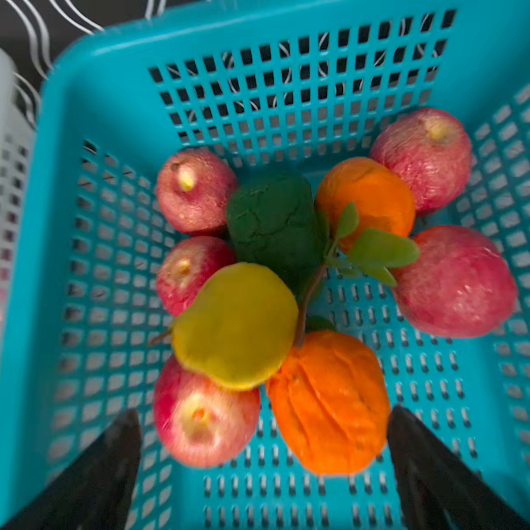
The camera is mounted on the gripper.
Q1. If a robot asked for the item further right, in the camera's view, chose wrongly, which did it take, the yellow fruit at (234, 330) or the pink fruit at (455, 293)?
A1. The yellow fruit

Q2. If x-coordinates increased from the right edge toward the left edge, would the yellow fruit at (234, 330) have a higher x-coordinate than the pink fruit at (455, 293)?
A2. Yes

